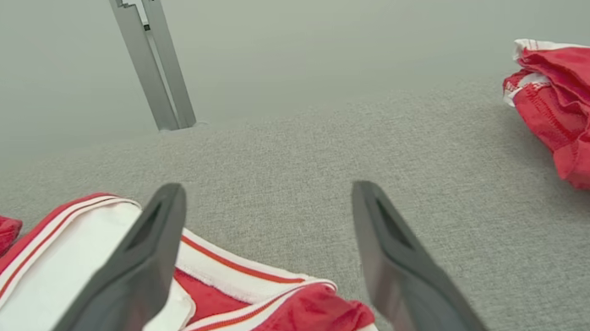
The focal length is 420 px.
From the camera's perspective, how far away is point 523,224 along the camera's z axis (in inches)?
10.19

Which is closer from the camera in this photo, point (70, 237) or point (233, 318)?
point (233, 318)

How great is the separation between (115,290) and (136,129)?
2.454ft

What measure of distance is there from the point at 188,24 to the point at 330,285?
1.923ft

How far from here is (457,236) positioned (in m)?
0.256

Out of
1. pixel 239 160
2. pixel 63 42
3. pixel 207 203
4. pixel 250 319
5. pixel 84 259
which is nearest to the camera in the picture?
pixel 250 319

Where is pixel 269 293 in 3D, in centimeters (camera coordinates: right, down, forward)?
(-1.4, 6.7, 22.0)

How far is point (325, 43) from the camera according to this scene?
28.12 inches

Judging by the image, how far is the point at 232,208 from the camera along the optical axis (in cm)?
30.5

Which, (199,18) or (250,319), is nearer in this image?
(250,319)

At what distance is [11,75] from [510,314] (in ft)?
2.657

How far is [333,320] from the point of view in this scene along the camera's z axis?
190 millimetres

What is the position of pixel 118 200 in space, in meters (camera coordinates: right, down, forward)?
(-0.119, 0.024, 0.273)

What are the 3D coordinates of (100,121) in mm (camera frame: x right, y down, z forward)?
(-366, -84, 753)

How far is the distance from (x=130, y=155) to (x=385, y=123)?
251mm

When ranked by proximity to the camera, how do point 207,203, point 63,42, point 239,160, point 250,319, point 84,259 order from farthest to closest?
point 63,42, point 239,160, point 207,203, point 84,259, point 250,319

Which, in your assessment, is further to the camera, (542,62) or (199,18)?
(199,18)

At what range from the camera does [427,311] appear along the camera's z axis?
0.077 meters

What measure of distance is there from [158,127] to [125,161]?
0.390 m

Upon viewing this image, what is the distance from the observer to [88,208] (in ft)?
0.850

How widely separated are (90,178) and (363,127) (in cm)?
25.8

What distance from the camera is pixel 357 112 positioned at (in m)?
0.424

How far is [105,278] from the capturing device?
7.5 cm
